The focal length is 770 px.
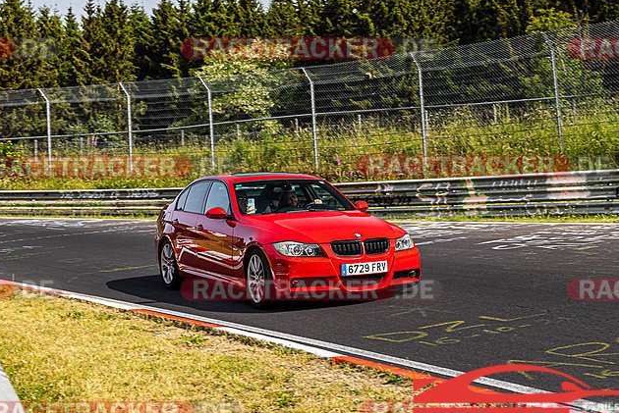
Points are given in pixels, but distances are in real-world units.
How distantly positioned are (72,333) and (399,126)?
14345mm

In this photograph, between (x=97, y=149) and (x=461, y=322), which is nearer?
(x=461, y=322)

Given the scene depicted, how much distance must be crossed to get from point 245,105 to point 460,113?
2850 centimetres

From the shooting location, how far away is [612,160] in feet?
58.1

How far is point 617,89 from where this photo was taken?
16922mm

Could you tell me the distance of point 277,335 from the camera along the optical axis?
6.75m

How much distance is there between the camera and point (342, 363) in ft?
18.4

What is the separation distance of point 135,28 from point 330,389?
76568 mm

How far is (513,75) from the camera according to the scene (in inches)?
721

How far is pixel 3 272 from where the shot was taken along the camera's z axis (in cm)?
1208

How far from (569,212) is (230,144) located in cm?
1215

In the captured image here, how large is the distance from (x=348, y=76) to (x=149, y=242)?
806cm

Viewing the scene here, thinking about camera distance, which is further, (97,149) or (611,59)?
(97,149)

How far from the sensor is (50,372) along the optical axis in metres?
5.68

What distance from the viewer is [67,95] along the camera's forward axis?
28762 millimetres

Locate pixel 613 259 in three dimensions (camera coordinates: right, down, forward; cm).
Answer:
(397, 69, 1004)

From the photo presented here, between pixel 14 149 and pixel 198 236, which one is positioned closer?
pixel 198 236

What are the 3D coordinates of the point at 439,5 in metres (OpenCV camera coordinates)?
(10.61, -16.41, 62.16)

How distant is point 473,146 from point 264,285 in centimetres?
1308

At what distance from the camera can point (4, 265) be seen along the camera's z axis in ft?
42.5

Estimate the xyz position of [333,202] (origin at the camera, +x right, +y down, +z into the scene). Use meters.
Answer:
(0.29, -0.05, 9.28)

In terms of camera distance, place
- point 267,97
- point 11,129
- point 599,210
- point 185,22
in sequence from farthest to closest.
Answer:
point 185,22 → point 267,97 → point 11,129 → point 599,210

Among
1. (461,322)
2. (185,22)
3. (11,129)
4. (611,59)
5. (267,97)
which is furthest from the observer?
(185,22)
